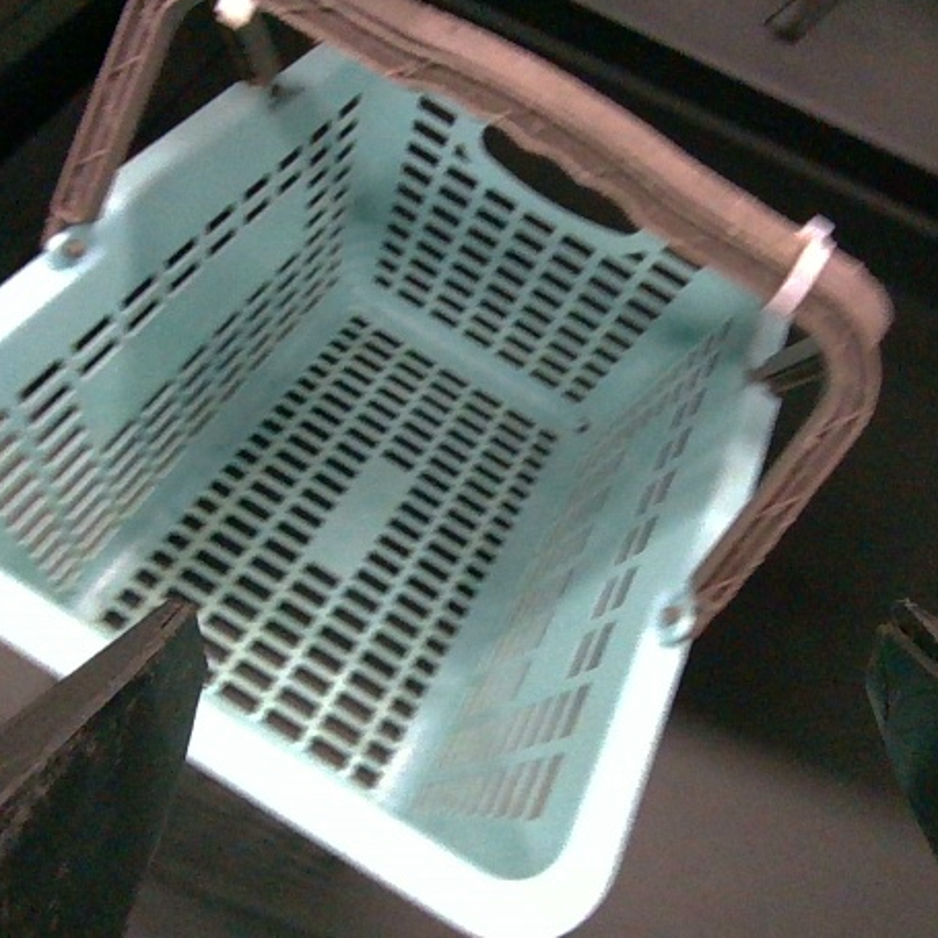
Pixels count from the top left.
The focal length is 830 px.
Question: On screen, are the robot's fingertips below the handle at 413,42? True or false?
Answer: True.

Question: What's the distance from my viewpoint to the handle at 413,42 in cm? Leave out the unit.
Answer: 26.6

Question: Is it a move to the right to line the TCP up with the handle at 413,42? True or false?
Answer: False.

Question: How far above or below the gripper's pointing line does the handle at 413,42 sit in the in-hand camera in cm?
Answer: 5.2 up

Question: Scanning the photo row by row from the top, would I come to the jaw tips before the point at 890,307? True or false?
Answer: False.

